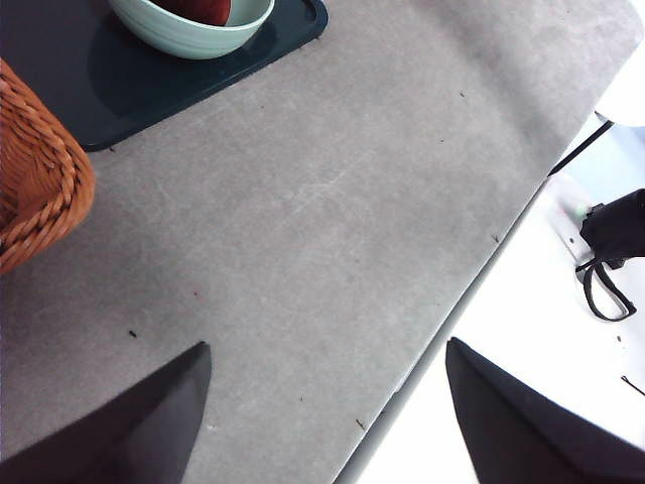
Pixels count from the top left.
Operator: Estimate depth: the teal bowl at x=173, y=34. (Unit: m) Round it. Number only.
Robot: 0.29
Operator: Which way is the teal bowl, left or right of the gripper jaws?
Robot: left
Operator: Check the distance from my fingertips to the brown woven basket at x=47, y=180. (Unit: m) Round it. Number only.
Robot: 0.19
